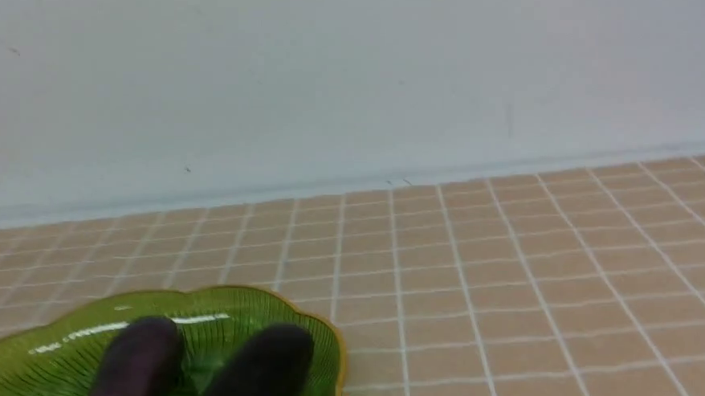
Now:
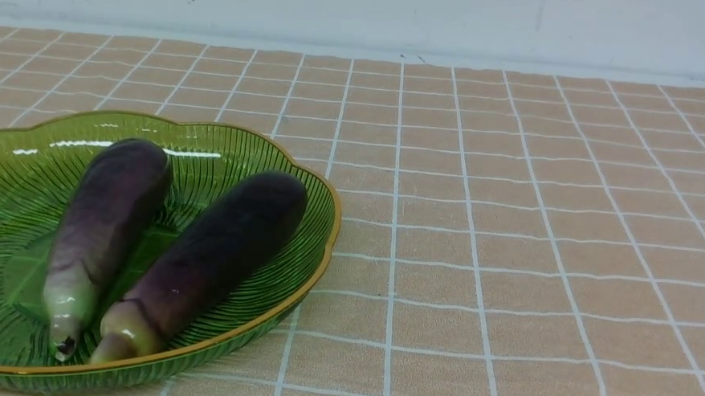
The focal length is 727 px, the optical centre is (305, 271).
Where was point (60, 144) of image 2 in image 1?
[79, 333]
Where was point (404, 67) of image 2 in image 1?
[392, 192]
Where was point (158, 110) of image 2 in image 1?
[167, 280]
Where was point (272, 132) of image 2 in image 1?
[276, 279]
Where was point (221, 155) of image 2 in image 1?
[228, 315]
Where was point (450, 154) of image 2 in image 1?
[448, 268]
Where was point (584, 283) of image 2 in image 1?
[599, 375]
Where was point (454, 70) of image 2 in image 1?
[439, 186]
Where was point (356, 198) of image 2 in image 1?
[363, 329]
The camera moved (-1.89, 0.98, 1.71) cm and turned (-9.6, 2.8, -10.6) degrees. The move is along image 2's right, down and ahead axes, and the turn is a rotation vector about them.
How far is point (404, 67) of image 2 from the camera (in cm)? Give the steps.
Same point in image 1: (392, 192)
Lens distortion: small
Without the rotation = (392, 192) rotated by (9.6, -2.8, 10.6) degrees = (383, 82)
Parallax in x = 383 - 404 = -21 px
Pixels from centre = 383 - 305 = 78 px
Depth = (focal length * move right - pixels from centre * move ahead) / parallax = (727 * (-1.89) - 78 * 1.71) / (-21) = (-1374.03 - 133.38) / (-21) = -1507.41 / (-21) = 71.8 cm
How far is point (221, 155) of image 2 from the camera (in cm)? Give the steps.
Same point in image 1: (228, 315)
Lens distortion: small
Without the rotation = (228, 315) rotated by (9.6, -2.8, 10.6) degrees = (196, 175)
Parallax in x = 196 - 221 = -25 px
Pixels from centre = 196 - 305 = -109 px
Depth = (focal length * move right - pixels from centre * move ahead) / parallax = (727 * (-1.89) - (-109) * 1.71) / (-25) = (-1374.03 - (-186.39)) / (-25) = -1187.64 / (-25) = 47.5 cm
